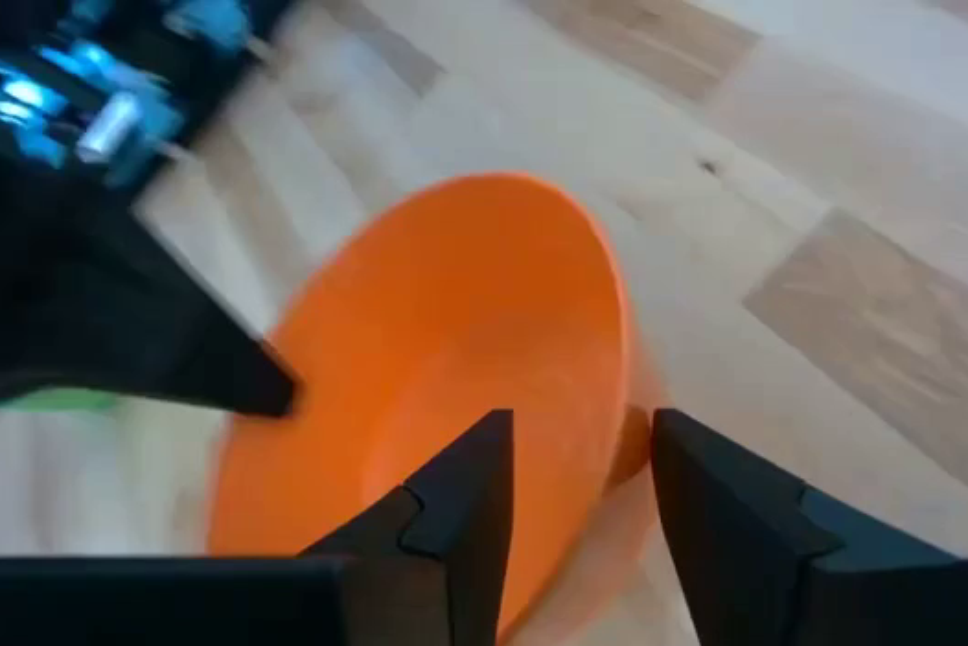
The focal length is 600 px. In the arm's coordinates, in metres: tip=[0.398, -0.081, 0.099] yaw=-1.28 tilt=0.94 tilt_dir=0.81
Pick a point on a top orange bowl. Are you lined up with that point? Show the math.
Top orange bowl: at (460, 319)
Spot straight below the gripper: (752, 509)
Error right in the image ~ -0.051 m
Error up in the image ~ 0.047 m
Image right, in the arm's axes = (cos(yaw), sin(yaw)) = (cos(-1.28), sin(-1.28)) = (0.287, -0.958)
Image up, in the arm's axes = (-sin(yaw), cos(yaw)) = (0.958, 0.287)
Move = error right * image right + error up * image up = -0.051 * (0.287, -0.958) + 0.047 * (0.958, 0.287) = (0.030, 0.062) m
New position = tip + move = (0.398, -0.081) + (0.030, 0.062) = (0.428, -0.019) m
Length of the move = sqrt(0.030**2 + 0.062**2) = 0.069 m
Lined up (within 0.02 m)? 0.069 >= 0.02, so no
